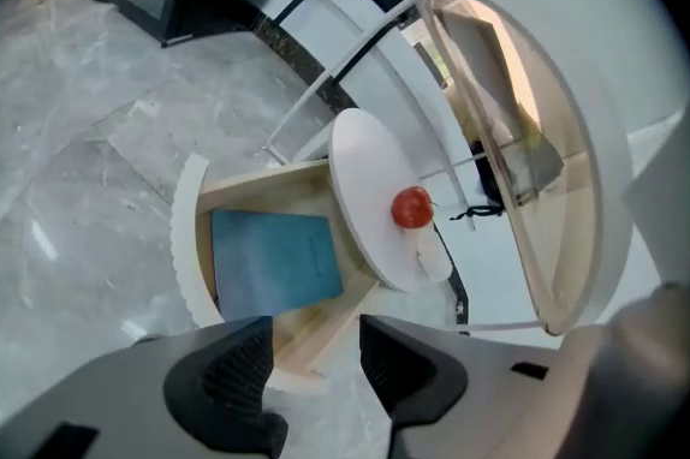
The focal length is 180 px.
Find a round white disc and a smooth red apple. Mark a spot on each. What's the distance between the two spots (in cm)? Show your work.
Round white disc: pixel (362, 183), depth ~ 30.0 cm
Smooth red apple: pixel (412, 209), depth ~ 30.8 cm
Offset in the image plane ~ 10.5 cm
Depth offset = 30.8 - 30.0 = 0.8 cm
Straight-line distance = sqrt(offset in the image plane**2 + depth offset**2) = sqrt(10.5**2 + 0.8**2) = 10.5 cm
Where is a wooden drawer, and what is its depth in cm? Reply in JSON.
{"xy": [260, 180], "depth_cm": 22.7}
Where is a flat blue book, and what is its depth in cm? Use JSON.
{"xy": [274, 260], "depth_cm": 28.3}
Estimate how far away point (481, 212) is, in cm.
68.7
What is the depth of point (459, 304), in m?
1.346
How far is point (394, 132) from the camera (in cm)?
67.4
